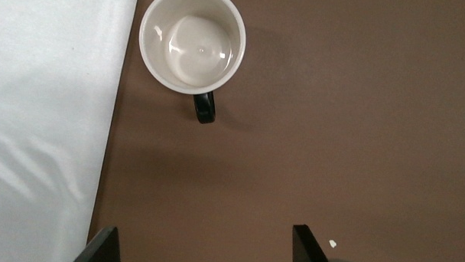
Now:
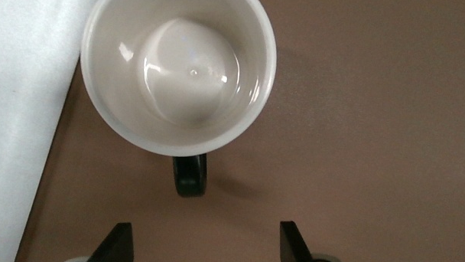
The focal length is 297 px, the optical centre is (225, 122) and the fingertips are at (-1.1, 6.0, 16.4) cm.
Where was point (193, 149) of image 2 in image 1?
[204, 88]
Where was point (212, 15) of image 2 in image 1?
[210, 13]
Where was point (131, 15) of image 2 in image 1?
[161, 17]
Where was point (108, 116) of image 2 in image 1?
[153, 71]
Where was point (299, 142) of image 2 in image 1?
[275, 90]
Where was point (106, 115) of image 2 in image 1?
[152, 70]
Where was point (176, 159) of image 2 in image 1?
[195, 97]
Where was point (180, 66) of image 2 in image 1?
[192, 46]
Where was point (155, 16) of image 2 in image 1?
[174, 15]
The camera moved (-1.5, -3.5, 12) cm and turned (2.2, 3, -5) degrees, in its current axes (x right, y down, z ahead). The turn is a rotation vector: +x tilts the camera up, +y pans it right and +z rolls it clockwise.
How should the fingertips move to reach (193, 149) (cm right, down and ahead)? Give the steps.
Same point in image 1: (204, 88)
Lens distortion: small
With the camera's turn undone = (204, 88) rotated by (-2.2, -3, 5) degrees = (191, 97)
Parallax in y = 97 - 149 = -52 px
Pixels from centre = 97 - 122 = -25 px
Depth = (focal length * move down - pixels from centre * move ahead) / parallax = (297 * (-3.5) - (-25) * 12) / (-52) = (-1039.5 - (-300)) / (-52) = -739.5 / (-52) = 14.2 cm
Right of the camera = (x - centre x) * depth / focal length = (193 - 225) * 14.2 / 297 = -1.5 cm
Down from the camera = (y - centre y) * depth / focal length = (149 - 122) * 14.2 / 297 = 1.3 cm
Offset = (right, down, depth) - fingertips = (-1.5, 1.3, 14.2) - (-1.1, 6.0, 16.4) = (-0.4, -4.7, -2.2) cm
Between the fingers? no
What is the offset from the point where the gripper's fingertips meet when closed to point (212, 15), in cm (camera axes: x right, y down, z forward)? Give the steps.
Same point in image 1: (210, 13)
Lens distortion: small
With the camera's turn undone = (210, 13) rotated by (-2.2, -3, 5) degrees = (204, 24)
Parallax in y = 24 - 15 = 9 px, too small to triangulate
Estimated depth ≈ 20.2 cm
Right of the camera = (x - centre x) * depth / focal length = (212 - 225) * 20.2 / 297 = -0.9 cm
Down from the camera = (y - centre y) * depth / focal length = (15 - 122) * 20.2 / 297 = -7.3 cm
Offset = (right, down, depth) - fingertips = (-0.9, -7.3, 20.2) - (-1.1, 6.0, 16.4) = (0.2, -13.3, 3.8) cm
Between the fingers? no
